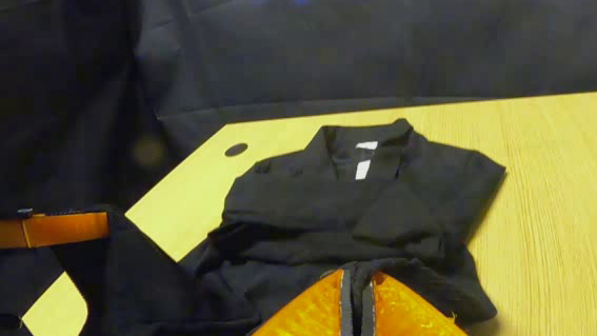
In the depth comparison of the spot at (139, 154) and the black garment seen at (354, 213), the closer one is the black garment seen at (354, 213).
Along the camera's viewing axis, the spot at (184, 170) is 27.9 inches out.
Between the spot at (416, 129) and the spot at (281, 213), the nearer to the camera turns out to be the spot at (281, 213).
